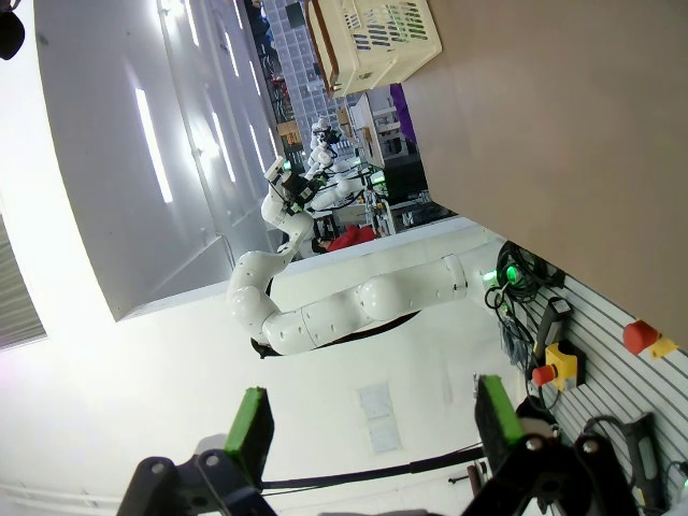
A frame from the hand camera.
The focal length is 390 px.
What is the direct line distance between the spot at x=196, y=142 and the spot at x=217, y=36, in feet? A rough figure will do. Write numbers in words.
Seven feet.
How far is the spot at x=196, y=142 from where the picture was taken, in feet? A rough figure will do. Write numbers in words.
Twelve feet.
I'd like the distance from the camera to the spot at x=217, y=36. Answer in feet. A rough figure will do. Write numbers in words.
Fifteen feet.
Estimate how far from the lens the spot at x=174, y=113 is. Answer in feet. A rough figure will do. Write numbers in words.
Eleven feet.
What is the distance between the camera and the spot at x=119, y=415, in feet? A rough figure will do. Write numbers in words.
Seven feet.
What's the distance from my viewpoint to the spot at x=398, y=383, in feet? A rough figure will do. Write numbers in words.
Seven feet.
